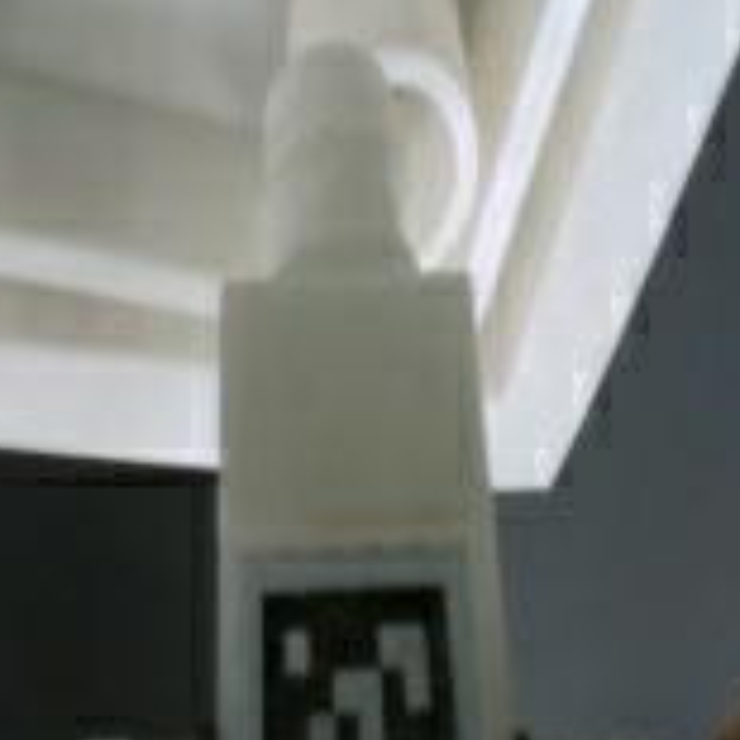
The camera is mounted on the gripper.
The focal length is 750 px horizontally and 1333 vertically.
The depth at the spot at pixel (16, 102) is 14 cm.
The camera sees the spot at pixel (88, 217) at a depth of 14 cm.
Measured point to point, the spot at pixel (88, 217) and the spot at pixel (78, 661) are 14 cm apart.
